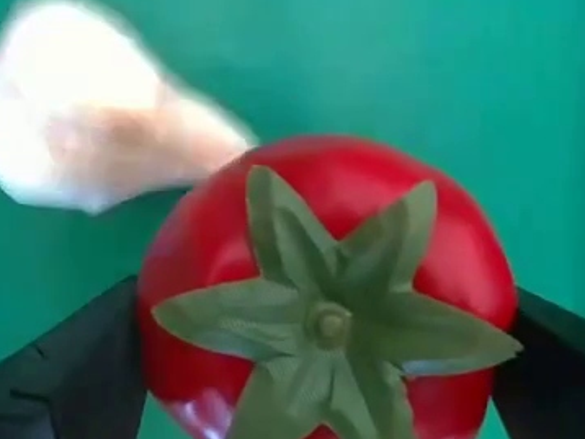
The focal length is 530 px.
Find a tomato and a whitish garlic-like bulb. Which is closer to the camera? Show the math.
Tomato: at (363, 407), depth ≈ 7.5 cm
Whitish garlic-like bulb: at (98, 134), depth ≈ 10.6 cm
Compare the depths: 7.5 < 10.6
Closer to the camera: tomato
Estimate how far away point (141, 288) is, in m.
0.09
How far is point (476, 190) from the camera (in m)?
0.15
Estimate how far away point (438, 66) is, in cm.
14.8
